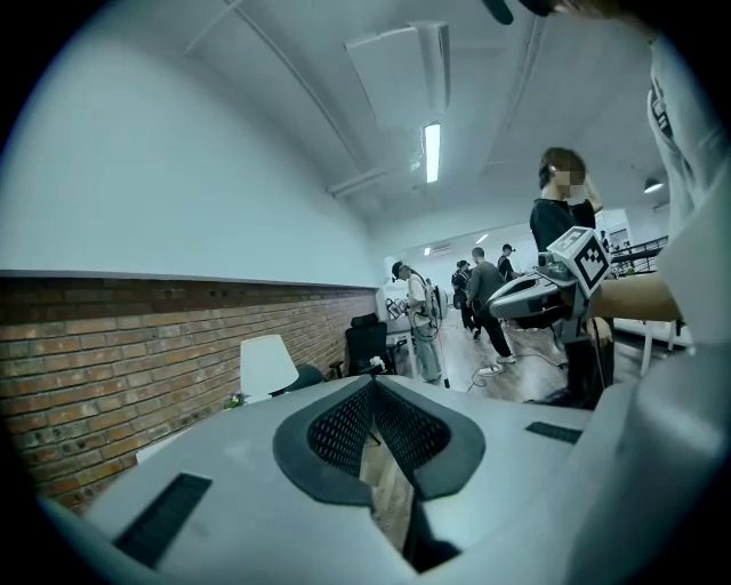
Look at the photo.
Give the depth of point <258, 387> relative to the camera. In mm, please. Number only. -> 964
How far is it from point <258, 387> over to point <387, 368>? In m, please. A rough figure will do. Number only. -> 3.07
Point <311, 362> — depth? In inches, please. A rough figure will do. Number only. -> 119
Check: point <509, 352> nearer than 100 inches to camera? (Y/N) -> N
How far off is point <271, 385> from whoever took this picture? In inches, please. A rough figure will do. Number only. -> 39
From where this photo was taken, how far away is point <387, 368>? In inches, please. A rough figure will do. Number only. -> 142
